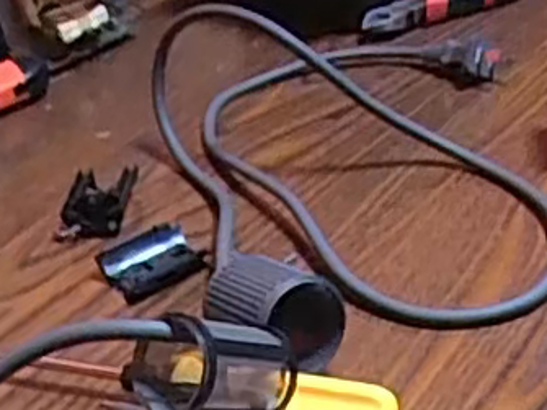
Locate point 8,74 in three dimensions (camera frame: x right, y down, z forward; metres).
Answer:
(-0.155, -0.076, 0.616)

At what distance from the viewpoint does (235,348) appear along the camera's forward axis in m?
0.323

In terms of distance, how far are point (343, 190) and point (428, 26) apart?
0.202m

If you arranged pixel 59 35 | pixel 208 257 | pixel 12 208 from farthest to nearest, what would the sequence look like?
pixel 59 35
pixel 12 208
pixel 208 257

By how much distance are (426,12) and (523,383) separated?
353 millimetres

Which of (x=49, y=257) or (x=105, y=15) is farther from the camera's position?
(x=105, y=15)

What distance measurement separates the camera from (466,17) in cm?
65.5

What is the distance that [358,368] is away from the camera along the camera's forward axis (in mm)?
387

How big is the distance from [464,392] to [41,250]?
0.219 m

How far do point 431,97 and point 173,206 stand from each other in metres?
0.173

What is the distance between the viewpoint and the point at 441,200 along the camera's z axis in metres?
0.482

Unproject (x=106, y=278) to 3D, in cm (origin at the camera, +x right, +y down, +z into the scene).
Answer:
(-7.4, 3.3, 45.5)

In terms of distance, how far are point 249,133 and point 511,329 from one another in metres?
0.219

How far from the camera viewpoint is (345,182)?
51.4 centimetres

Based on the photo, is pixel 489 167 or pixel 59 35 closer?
pixel 489 167

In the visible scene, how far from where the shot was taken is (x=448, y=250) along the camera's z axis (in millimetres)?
448

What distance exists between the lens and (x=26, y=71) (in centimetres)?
64.2

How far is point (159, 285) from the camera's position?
0.447m

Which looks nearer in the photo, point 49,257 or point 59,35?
point 49,257

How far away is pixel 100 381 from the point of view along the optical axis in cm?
38.6

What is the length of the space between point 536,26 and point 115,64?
27.3cm

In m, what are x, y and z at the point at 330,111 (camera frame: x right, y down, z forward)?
(0.033, -0.052, 0.575)

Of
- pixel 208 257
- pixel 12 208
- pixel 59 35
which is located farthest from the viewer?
pixel 59 35
